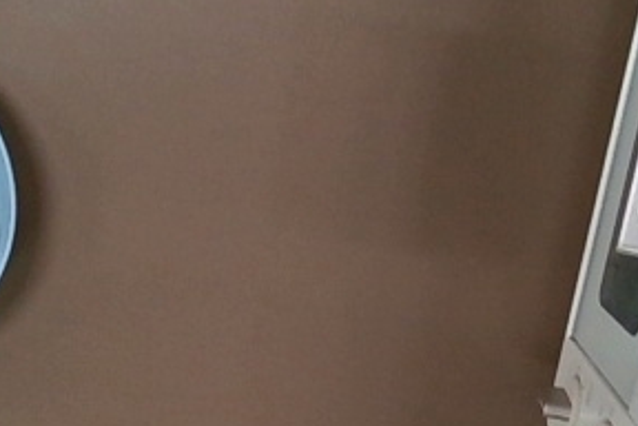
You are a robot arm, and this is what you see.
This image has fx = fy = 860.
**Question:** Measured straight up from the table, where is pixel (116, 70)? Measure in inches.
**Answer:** 0.0

